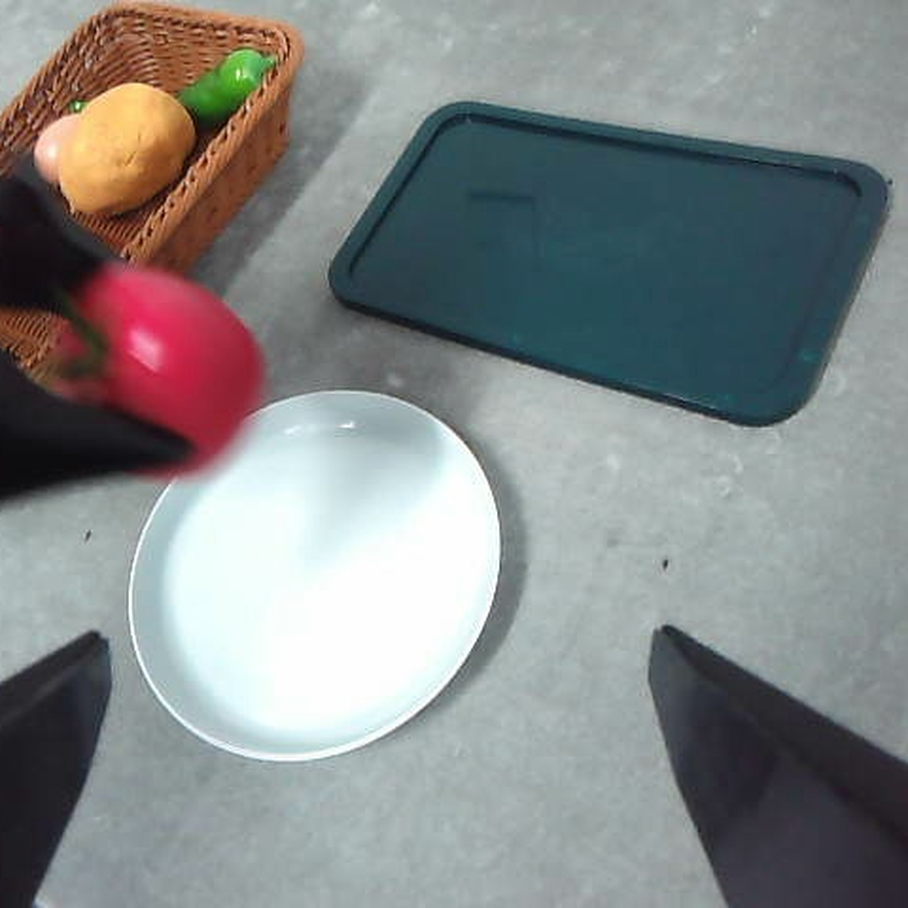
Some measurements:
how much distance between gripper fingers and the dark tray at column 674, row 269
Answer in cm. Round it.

About 37cm straight-line.

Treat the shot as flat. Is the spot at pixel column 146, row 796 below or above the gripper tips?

In the shot, the spot at pixel column 146, row 796 is below the gripper tips.

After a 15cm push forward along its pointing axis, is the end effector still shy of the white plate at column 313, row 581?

Yes

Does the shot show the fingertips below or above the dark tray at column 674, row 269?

The fingertips appear below the dark tray at column 674, row 269 in the shot.

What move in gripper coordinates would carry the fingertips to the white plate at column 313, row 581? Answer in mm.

Shift 33mm left, 136mm down and 258mm forward.

